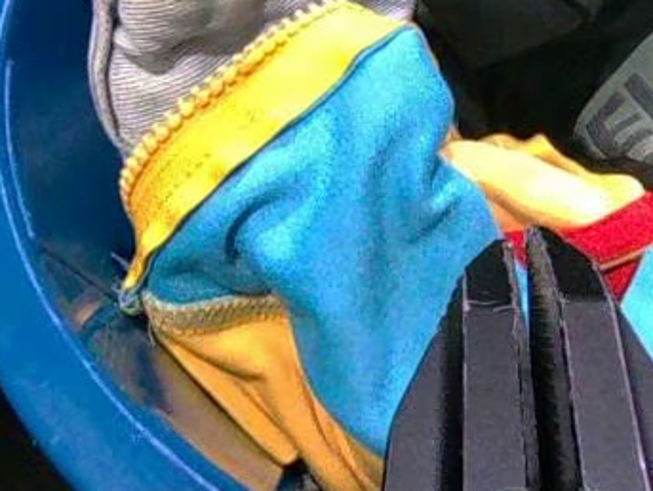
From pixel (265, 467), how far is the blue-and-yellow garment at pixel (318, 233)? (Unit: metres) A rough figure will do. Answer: I'd say 0.05 metres.
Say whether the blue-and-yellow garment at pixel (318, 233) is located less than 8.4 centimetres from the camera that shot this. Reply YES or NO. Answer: NO
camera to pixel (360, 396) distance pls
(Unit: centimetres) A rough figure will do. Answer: 15 centimetres from the camera.
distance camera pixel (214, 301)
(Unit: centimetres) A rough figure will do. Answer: 16 centimetres from the camera.
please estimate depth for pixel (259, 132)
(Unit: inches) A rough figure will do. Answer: About 6 inches.
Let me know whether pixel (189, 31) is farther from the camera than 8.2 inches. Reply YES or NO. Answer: NO
